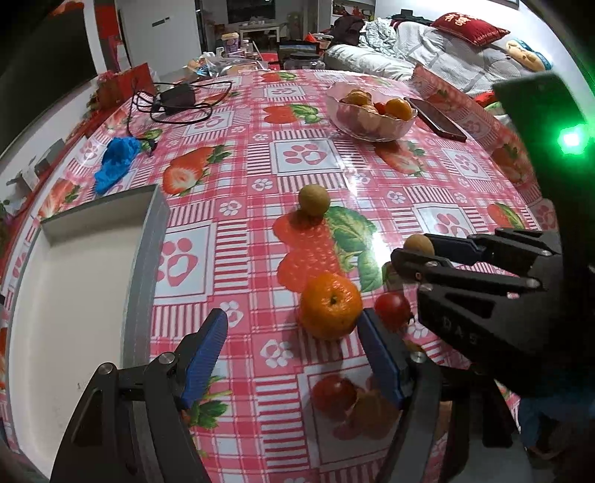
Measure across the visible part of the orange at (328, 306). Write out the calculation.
Real span ≈ 3.8 cm
Edge pixels: (315, 337), (343, 276)
Span in the image = √((343 − 315)² + (337 − 276)²) = 67 px
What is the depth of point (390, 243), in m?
0.172
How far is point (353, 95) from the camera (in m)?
0.248
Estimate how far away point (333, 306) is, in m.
0.116
